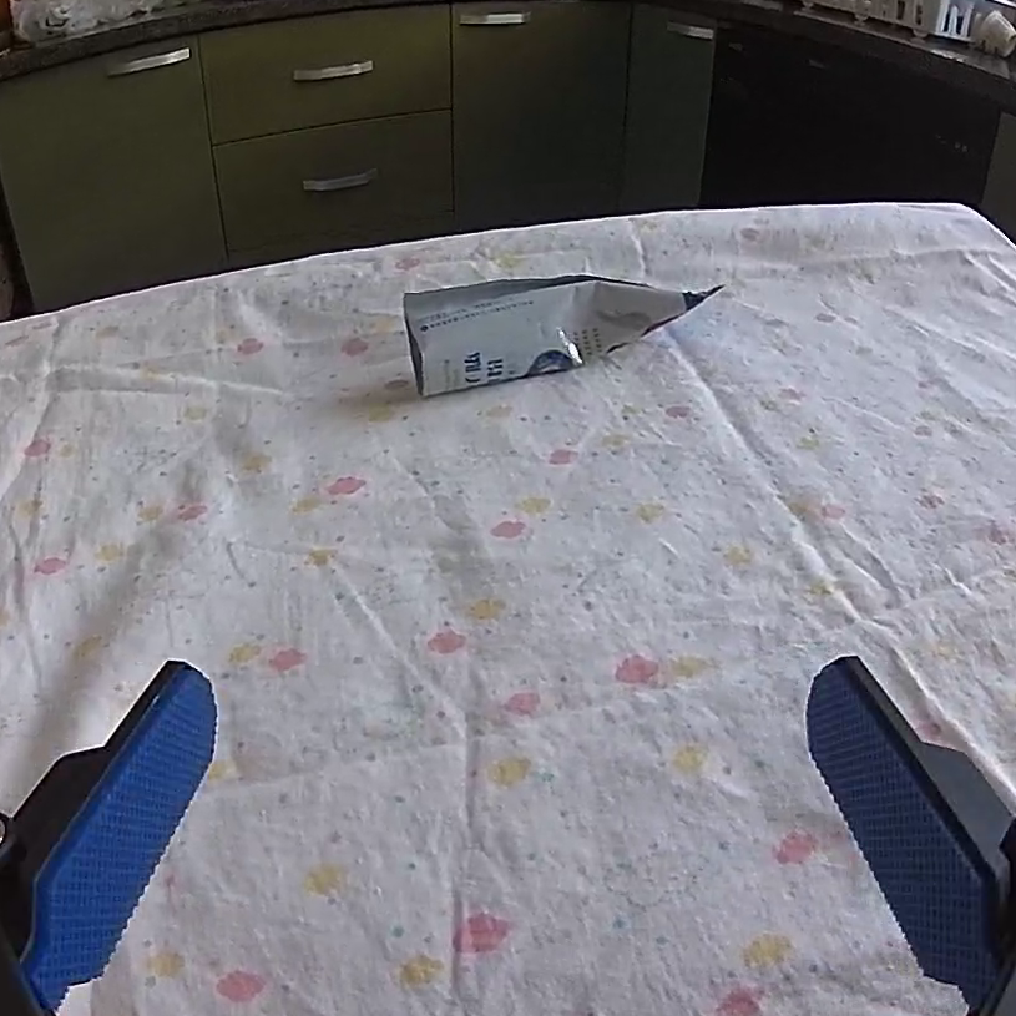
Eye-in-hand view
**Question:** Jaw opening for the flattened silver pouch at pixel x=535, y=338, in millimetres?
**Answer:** roughly 36mm

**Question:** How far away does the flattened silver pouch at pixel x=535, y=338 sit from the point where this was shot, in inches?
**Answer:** roughly 11.1in

